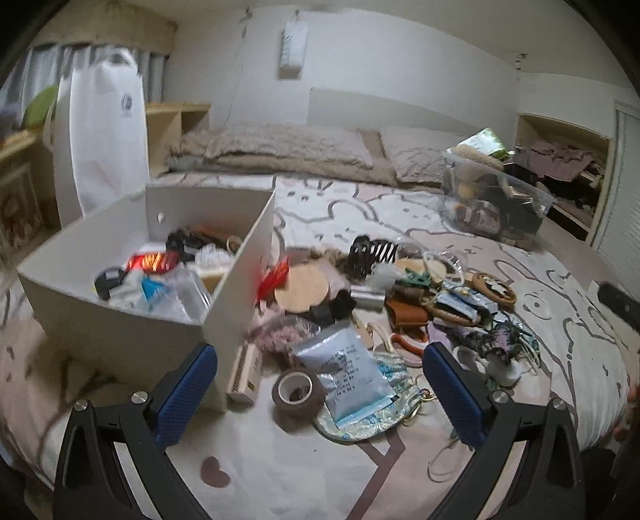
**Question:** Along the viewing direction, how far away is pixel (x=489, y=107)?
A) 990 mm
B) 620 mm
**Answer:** A)

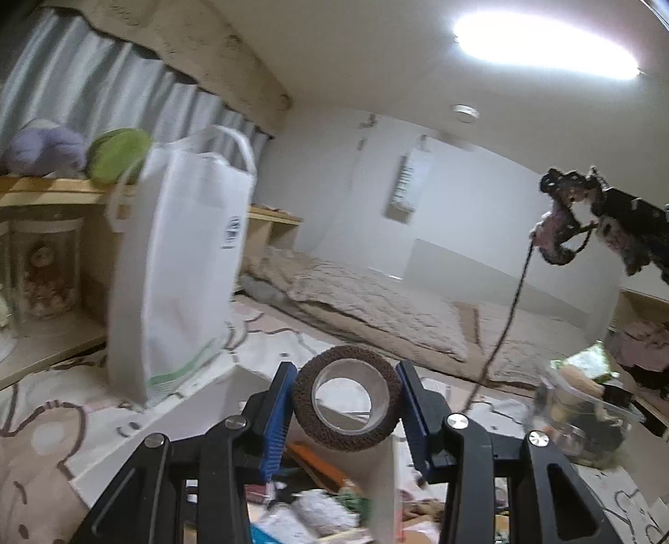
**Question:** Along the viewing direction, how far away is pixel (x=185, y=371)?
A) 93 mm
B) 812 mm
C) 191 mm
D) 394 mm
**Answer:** D)

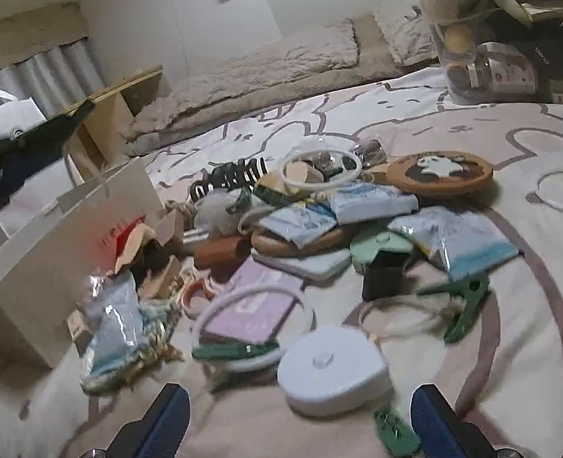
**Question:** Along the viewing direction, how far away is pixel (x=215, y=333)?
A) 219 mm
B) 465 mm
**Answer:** A)

